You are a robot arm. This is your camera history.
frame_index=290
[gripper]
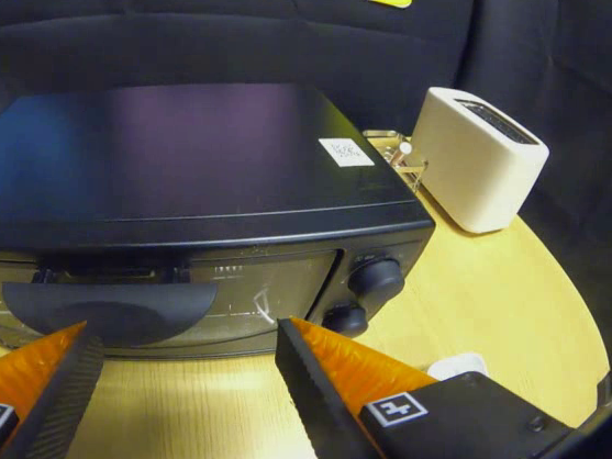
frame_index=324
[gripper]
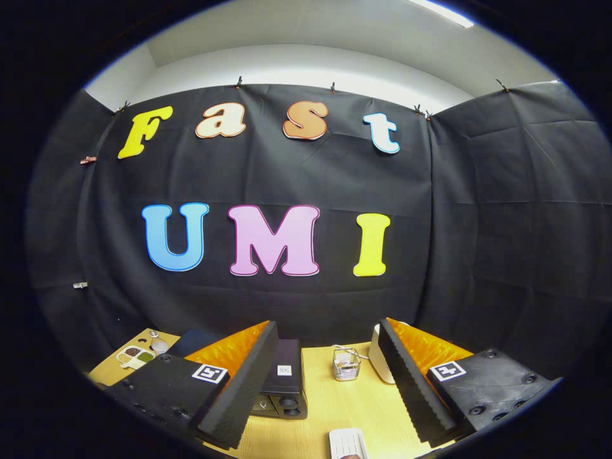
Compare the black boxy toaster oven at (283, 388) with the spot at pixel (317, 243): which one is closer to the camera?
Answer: The black boxy toaster oven at (283, 388).
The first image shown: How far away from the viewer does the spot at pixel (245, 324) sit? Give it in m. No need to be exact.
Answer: ~0.24 meters.
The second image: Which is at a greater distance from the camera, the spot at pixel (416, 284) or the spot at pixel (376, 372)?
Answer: The spot at pixel (416, 284).
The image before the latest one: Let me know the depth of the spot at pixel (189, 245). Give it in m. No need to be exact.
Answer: ~0.16 meters.
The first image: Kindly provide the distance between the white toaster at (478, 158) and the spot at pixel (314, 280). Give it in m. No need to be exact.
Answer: ~0.36 meters.
